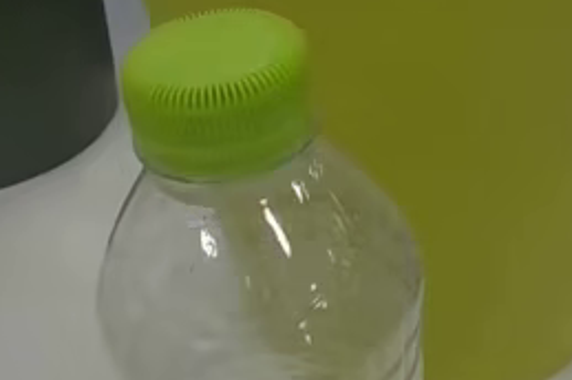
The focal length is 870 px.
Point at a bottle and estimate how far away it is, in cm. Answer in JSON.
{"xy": [270, 328], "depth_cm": 14.8}
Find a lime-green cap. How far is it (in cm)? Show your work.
Position in the image: (237, 93)
Edges: (125, 102), (306, 88)
Span in the image = sqrt((306 - 125)^2 + (102 - 88)^2) = 182 px
Real span ≈ 2.8 cm
Distance = focal length * real span / span in the image = 870 * 2.8 / 182 = 13.4 cm
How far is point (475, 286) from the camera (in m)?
0.280
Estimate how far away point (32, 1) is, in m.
0.423
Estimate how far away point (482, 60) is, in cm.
21.5
